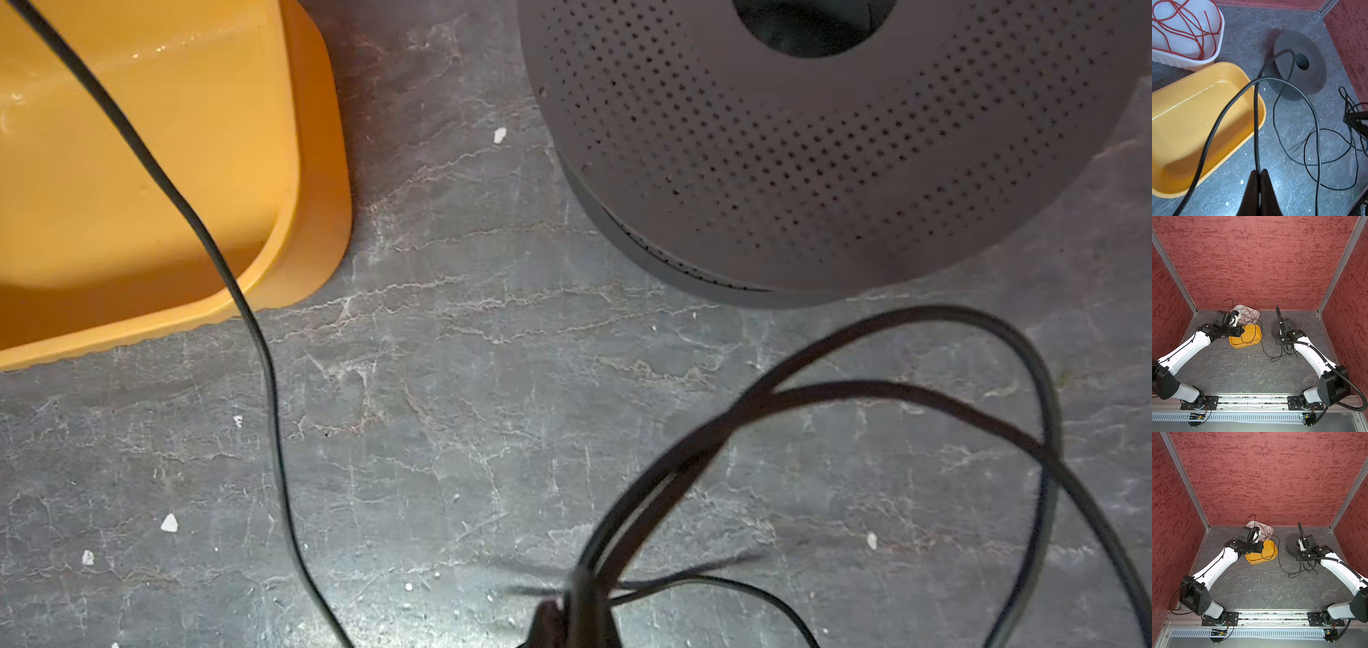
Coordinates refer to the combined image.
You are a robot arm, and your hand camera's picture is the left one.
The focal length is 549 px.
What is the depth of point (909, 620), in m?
0.224
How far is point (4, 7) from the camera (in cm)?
25.0
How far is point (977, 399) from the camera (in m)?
0.226
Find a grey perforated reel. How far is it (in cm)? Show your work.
Location: (837, 171)
Opposite edges: (529, 77), (1139, 77)
Size in the image = 1139 - 529 = 610 px
Actual size ≈ 18.7 cm
Distance = focal length · actual size / size in the image = 549 · 18.7 / 610 = 16.8 cm
